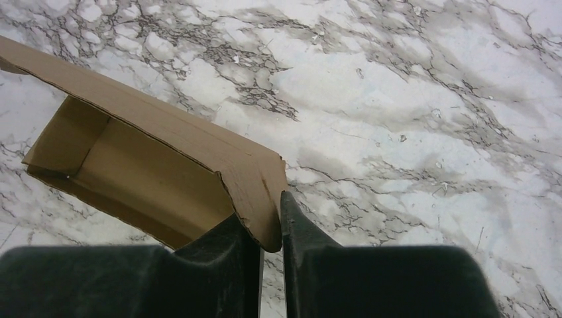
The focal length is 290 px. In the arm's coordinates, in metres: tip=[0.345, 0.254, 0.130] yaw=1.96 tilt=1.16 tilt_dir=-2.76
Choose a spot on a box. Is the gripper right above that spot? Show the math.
Box: at (149, 162)
Where the gripper would land: (277, 218)
Error right in the image ≈ -0.116 m
Error up in the image ≈ 0.050 m
Image right, in the arm's axes = (cos(yaw), sin(yaw)) = (cos(1.96), sin(1.96)) = (-0.379, 0.925)
Image up, in the arm's axes = (-sin(yaw), cos(yaw)) = (-0.925, -0.379)
Move = error right × image right + error up × image up = -0.116 × (-0.379, 0.925) + 0.050 × (-0.925, -0.379) = (-0.002, -0.126) m
New position = tip + move = (0.345, 0.254) + (-0.002, -0.126) = (0.343, 0.128) m
Length of the move = √((-0.002)² + (-0.126)²) = 0.126 m
Lined up (within 0.02 m)? 0.126 ≥ 0.02, so no
